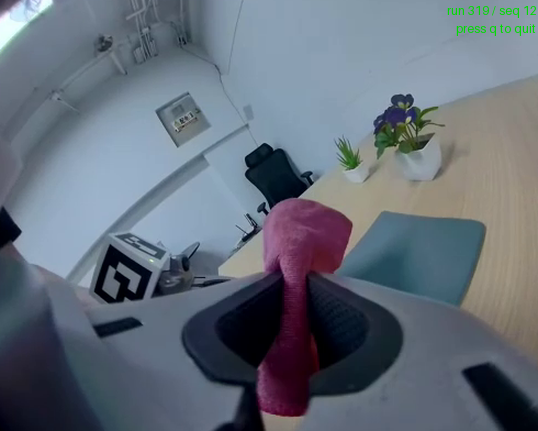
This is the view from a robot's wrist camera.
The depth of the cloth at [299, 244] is 0.11 meters.
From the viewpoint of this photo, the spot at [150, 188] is 1.76 meters away.
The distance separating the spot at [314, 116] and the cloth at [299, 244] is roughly 1.31 meters.
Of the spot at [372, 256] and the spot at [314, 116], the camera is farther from the spot at [314, 116].
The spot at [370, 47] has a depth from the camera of 0.44 meters.
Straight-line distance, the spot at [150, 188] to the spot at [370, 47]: 2.34 meters.
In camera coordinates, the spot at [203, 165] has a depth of 1.98 meters.
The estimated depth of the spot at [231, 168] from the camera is 2.04 meters.
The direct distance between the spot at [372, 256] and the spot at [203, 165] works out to 2.14 meters.
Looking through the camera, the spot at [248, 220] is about 2.14 meters away.
